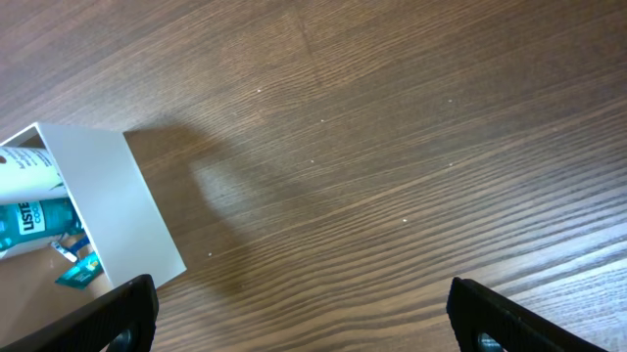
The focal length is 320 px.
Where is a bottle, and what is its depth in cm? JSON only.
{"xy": [31, 181], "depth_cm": 27.2}
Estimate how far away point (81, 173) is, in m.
0.30
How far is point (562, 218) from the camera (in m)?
0.30
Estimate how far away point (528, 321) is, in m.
0.07
